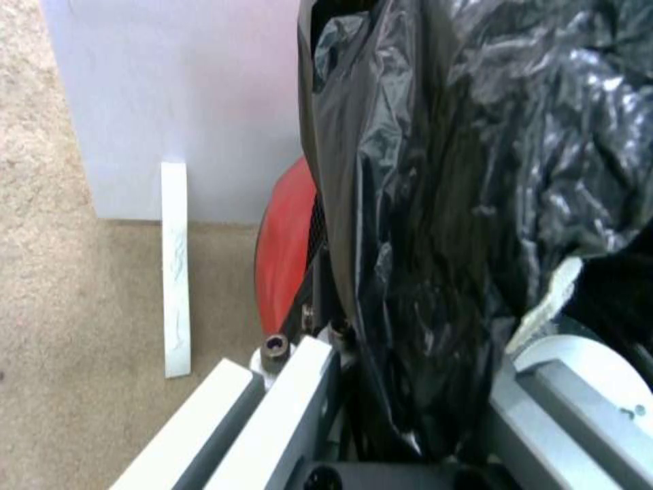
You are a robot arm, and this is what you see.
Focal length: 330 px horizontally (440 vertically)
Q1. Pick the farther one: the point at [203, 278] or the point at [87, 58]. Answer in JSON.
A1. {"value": "point at [203, 278]"}

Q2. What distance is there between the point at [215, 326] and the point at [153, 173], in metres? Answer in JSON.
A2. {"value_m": 0.149}

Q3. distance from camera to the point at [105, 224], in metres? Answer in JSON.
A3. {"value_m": 0.393}

